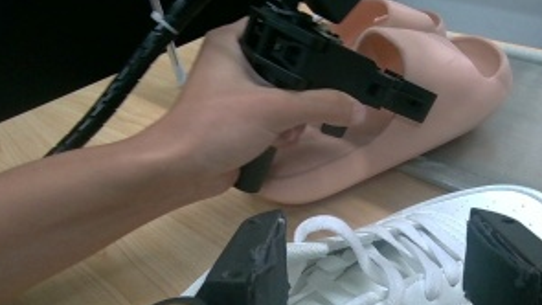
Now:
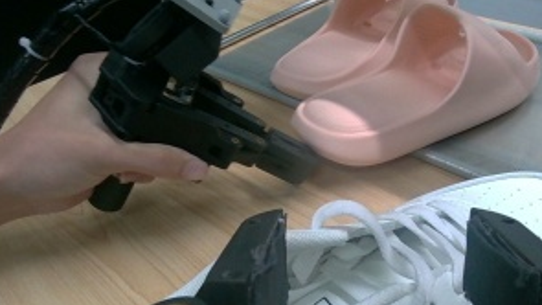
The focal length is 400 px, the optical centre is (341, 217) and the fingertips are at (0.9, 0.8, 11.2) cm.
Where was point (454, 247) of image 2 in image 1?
[428, 257]
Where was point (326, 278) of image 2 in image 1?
[311, 288]
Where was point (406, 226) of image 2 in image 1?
[384, 239]
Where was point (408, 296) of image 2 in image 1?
[380, 303]
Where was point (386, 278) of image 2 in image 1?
[365, 287]
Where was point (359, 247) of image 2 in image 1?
[342, 258]
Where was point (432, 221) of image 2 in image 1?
[409, 233]
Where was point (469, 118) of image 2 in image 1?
[443, 134]
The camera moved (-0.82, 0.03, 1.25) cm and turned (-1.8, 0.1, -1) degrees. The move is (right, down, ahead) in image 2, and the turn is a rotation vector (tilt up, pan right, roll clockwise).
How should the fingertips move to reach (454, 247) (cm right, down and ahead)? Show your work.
Match in image 1: (428, 257)
Lens distortion: small
With the camera's turn undone = (428, 257) rotated by (1.8, -0.1, 1) degrees = (426, 246)
Disparity in x = 426 - 454 = -28 px
Pixels from centre = 426 - 341 = 85 px
Depth = (focal length * move right - pixels from centre * move ahead) / disparity = (400 * (-0.82) - 85 * 1.25) / (-28) = (-328 - 106.25) / (-28) = -434.25 / (-28) = 15.5 cm
Right of the camera = (x - centre x) * depth / focal length = (454 - 341) * 15.5 / 400 = 4.4 cm
Down from the camera = (y - centre y) * depth / focal length = (247 - 217) * 15.5 / 400 = 1.2 cm
Offset = (right, down, depth) - fingertips = (4.4, 1.2, 15.5) - (0.9, 0.8, 11.2) = (3.5, 0.4, 4.3) cm
Between the fingers? no
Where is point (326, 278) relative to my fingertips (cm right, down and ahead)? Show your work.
Match in image 1: (311, 288)
Lens distortion: small
With the camera's turn undone = (311, 288) rotated by (1.8, -0.1, 1) degrees = (309, 275)
Disparity in x = 309 - 326 = -17 px
Pixels from centre = 309 - 341 = -32 px
Depth = (focal length * move right - pixels from centre * move ahead) / disparity = (400 * (-0.82) - (-32) * 1.25) / (-17) = (-328 - (-40)) / (-17) = -288 / (-17) = 16.9 cm
Right of the camera = (x - centre x) * depth / focal length = (326 - 341) * 16.9 / 400 = -0.6 cm
Down from the camera = (y - centre y) * depth / focal length = (278 - 217) * 16.9 / 400 = 2.6 cm
Offset = (right, down, depth) - fingertips = (-0.6, 2.6, 16.9) - (0.9, 0.8, 11.2) = (-1.5, 1.8, 5.7) cm
Between the fingers? no
